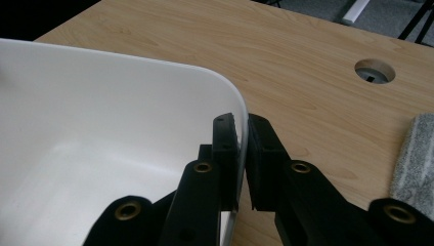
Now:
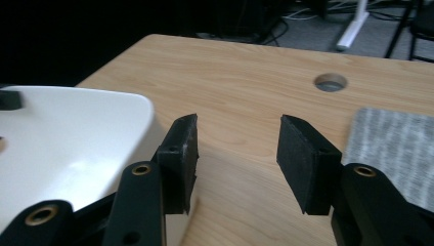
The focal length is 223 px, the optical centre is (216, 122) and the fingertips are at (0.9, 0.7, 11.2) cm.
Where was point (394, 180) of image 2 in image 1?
out of view
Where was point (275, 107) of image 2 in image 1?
[309, 93]
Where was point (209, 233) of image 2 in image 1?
out of view
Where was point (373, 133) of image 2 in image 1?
out of view
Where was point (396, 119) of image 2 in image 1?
out of view
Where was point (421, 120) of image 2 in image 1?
out of view
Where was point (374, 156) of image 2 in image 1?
out of view
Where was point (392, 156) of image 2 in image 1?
out of view
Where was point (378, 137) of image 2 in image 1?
out of view
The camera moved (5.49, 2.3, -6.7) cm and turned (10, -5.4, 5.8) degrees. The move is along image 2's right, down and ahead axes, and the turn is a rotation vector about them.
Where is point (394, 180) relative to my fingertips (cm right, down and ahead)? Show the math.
In image 1: out of view, so can't triangulate
Depth by eye ≈ 21.2 cm
Right of the camera ≈ 17.1 cm
Down from the camera ≈ 5.5 cm
Offset = (right, down, depth) - fingertips = (17.1, 5.5, 21.2) - (0.9, 0.7, 11.2) = (16.2, 4.8, 10.0) cm
Would the fingertips close on that exact spot? no
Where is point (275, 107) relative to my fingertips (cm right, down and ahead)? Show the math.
In image 1: (309, 93)
Lens distortion: small
Corrected for the turn = (309, 93) rotated by (-10, 5.4, -5.8) degrees = (332, 121)
Shift in x = 332 - 275 = 57 px
Pixels from centre = 332 - 216 = 116 px
Depth = (focal length · move right - pixels from centre · move ahead) / shift = (223 · 5.49 - 116 · (-6.7)) / 57 = (1224.27 - (-777.2)) / 57 = 2001.47 / 57 = 35.1 cm
Right of the camera = (x - centre x) · depth / focal length = (275 - 216) · 35.1 / 223 = 9.3 cm
Down from the camera = (y - centre y) · depth / focal length = (107 - 122) · 35.1 / 223 = -2.4 cm
Offset = (right, down, depth) - fingertips = (9.3, -2.4, 35.1) - (0.9, 0.7, 11.2) = (8.4, -3.1, 23.9) cm
Would the fingertips close on that exact spot? no
